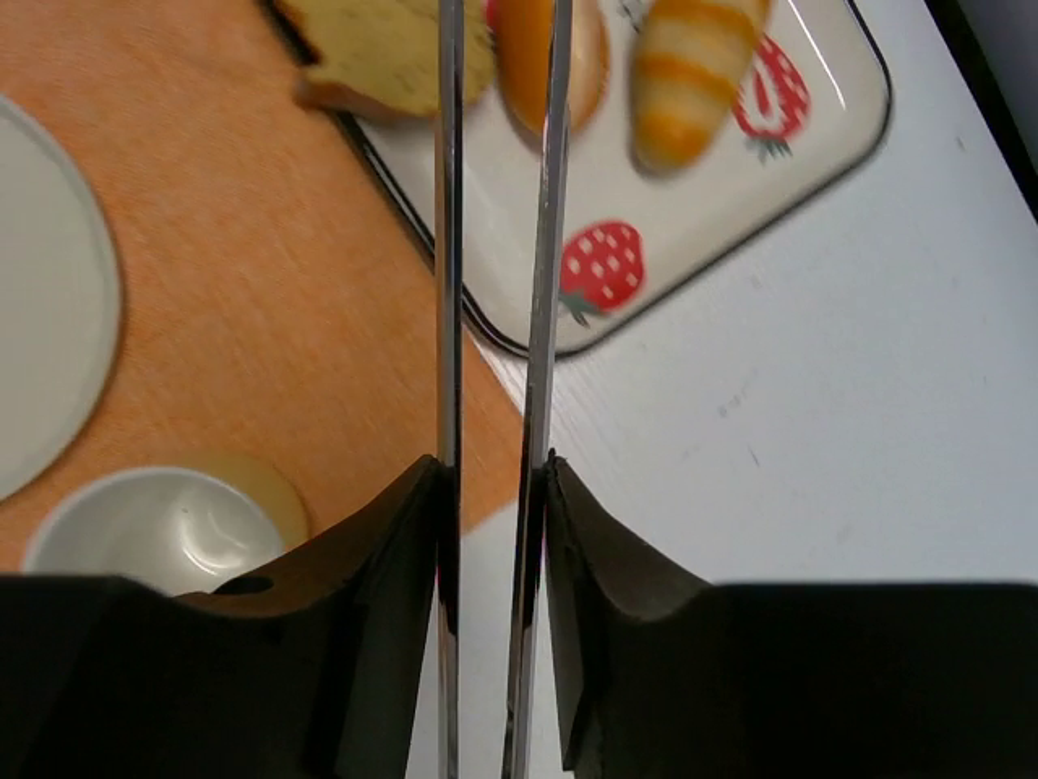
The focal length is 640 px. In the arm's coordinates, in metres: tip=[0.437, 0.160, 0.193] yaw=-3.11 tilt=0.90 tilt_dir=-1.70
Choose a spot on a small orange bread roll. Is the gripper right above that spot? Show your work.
Small orange bread roll: pixel (698, 44)
Where the gripper would land: (440, 432)
Error right in the picture: about 0.118 m
Error up in the picture: about 0.185 m
Picture right, in the arm's axes = (cos(yaw), sin(yaw)) = (cos(-3.11), sin(-3.11)) = (-1.000, -0.032)
Picture up, in the arm's axes = (-sin(yaw), cos(yaw)) = (0.032, -1.000)
Move = error right * picture right + error up * picture up = 0.118 * (-1.000, -0.032) + 0.185 * (0.032, -1.000) = (-0.112, -0.189) m
Goal = tip + move = (0.437, 0.160) + (-0.112, -0.189) = (0.325, -0.029) m
Distance to move = sqrt((-0.112)^2 + (-0.189)^2) = 0.220 m
Lined up (within 0.02 m)? 0.220 >= 0.02, so no
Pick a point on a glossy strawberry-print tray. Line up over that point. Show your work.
Glossy strawberry-print tray: pixel (808, 117)
Where the gripper would land: (440, 432)
Error right in the picture: about 0.202 m
Error up in the picture: about 0.173 m
Picture right, in the arm's axes = (cos(yaw), sin(yaw)) = (cos(-3.11), sin(-3.11)) = (-1.000, -0.032)
Picture up, in the arm's axes = (-sin(yaw), cos(yaw)) = (0.032, -1.000)
Move = error right * picture right + error up * picture up = 0.202 * (-1.000, -0.032) + 0.173 * (0.032, -1.000) = (-0.196, -0.179) m
Goal = tip + move = (0.437, 0.160) + (-0.196, -0.179) = (0.241, -0.019) m
Distance to move = sqrt((-0.196)^2 + (-0.179)^2) = 0.265 m
Already lined up (within 0.02 m)? 0.265 >= 0.02, so no
